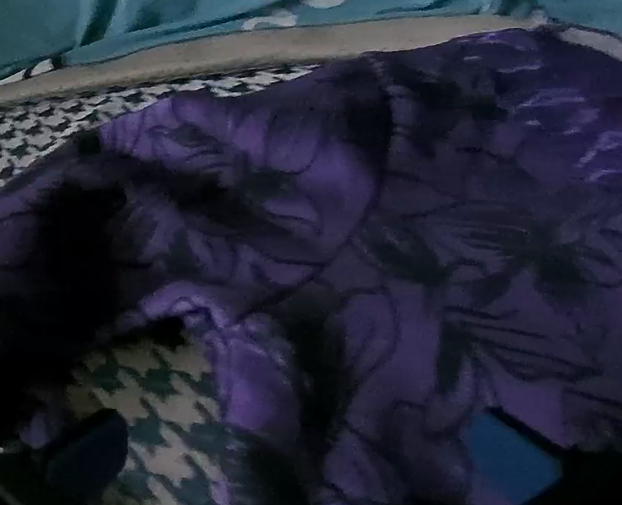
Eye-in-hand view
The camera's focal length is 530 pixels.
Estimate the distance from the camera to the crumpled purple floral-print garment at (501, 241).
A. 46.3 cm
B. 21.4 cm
B
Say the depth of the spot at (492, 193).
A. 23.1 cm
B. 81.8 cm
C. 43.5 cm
A
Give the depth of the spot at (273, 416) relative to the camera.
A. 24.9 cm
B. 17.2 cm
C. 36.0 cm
B
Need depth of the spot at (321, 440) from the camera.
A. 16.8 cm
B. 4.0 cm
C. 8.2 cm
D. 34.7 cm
A
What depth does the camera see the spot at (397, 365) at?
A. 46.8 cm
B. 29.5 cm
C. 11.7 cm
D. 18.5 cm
D
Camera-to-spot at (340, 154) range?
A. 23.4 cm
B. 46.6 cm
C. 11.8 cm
A
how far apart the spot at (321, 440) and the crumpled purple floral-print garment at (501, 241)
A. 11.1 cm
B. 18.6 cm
A
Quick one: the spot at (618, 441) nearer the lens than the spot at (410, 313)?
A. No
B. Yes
B
